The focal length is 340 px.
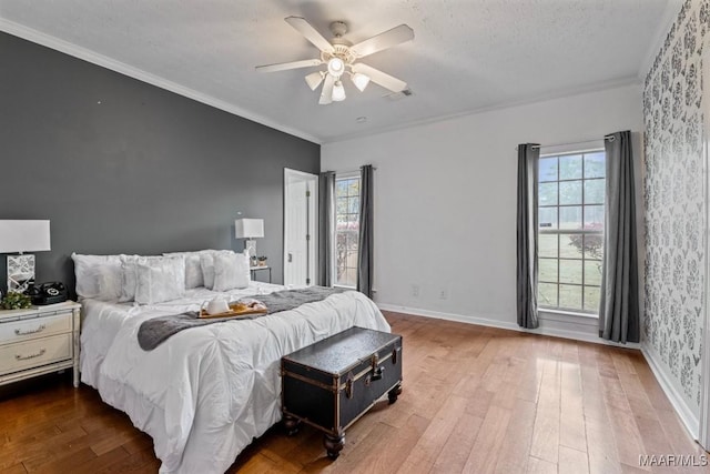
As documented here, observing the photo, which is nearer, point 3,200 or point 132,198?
point 3,200

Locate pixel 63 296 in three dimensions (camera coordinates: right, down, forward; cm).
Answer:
(-226, 46, 260)

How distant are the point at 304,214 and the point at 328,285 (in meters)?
1.26

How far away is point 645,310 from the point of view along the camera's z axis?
3.34 meters

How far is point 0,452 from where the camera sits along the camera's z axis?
1.83m

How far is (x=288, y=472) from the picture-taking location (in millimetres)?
1708

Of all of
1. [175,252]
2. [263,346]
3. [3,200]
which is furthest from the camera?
[175,252]

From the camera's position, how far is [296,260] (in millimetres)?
5574

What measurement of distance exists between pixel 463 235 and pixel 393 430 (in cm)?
292

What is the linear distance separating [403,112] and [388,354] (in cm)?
327

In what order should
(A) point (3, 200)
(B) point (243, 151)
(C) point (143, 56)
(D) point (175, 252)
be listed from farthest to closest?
(B) point (243, 151)
(D) point (175, 252)
(C) point (143, 56)
(A) point (3, 200)

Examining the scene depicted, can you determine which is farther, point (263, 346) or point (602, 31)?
point (602, 31)

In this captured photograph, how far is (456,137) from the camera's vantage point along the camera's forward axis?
4.48m

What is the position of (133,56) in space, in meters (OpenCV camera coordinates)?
(-1.98, -1.62, 3.00)

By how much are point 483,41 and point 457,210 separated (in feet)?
7.07

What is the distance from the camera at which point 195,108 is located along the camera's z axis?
3854mm

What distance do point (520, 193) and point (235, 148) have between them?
140 inches

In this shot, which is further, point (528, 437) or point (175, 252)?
point (175, 252)

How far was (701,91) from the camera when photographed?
197cm

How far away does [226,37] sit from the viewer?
271cm

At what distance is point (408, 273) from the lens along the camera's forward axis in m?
4.91

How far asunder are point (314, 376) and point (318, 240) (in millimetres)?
3926

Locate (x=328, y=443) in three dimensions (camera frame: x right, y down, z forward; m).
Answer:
(-0.14, 1.11, 1.80)
